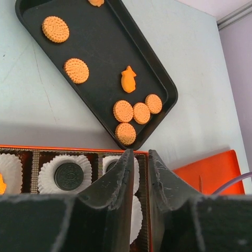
Measured left/right from the fingertips, the black tray located at <98, 52> sits 91 mm left.
The axial distance from the jaws to the black tray located at <98, 52> is 340 mm.
